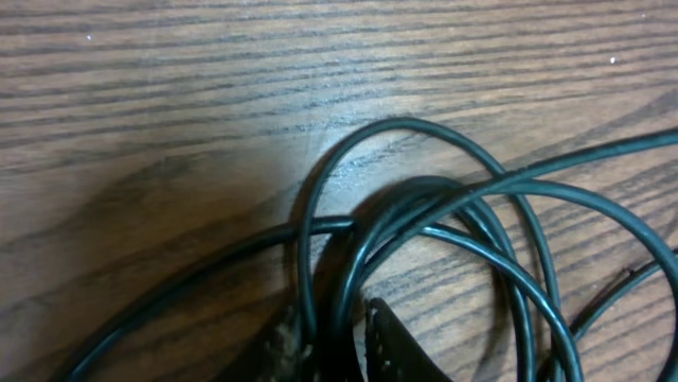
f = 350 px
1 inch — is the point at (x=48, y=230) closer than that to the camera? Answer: No.
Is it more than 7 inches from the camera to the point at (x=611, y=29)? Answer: No.
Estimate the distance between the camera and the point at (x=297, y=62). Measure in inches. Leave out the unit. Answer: 4.0
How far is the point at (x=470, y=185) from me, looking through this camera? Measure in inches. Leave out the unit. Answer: 4.2
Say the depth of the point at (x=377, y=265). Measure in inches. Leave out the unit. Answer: 3.9
